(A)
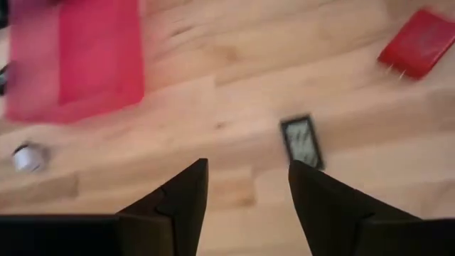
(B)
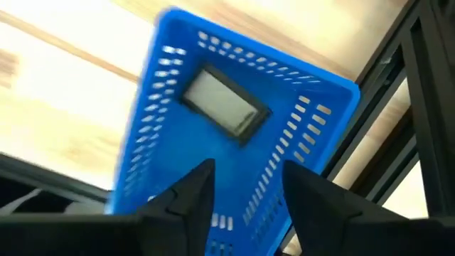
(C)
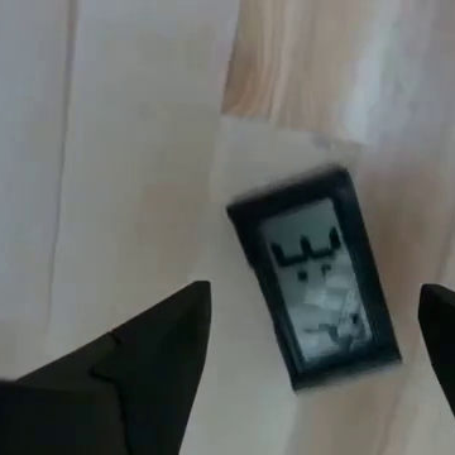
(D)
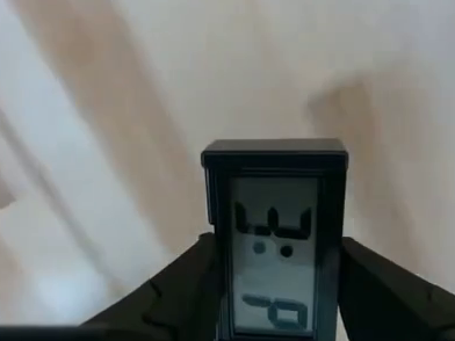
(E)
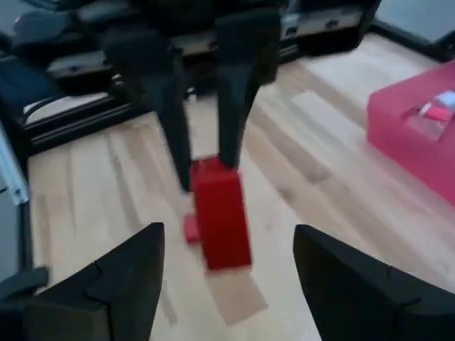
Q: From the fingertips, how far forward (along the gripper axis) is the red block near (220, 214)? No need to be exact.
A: About 4 centimetres.
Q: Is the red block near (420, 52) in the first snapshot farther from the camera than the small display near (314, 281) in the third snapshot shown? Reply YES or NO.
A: YES.
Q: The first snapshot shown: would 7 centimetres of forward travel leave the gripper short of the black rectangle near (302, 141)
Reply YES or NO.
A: YES.
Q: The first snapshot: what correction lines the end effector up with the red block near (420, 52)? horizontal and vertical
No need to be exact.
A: 18 centimetres to the right, 5 centimetres up.
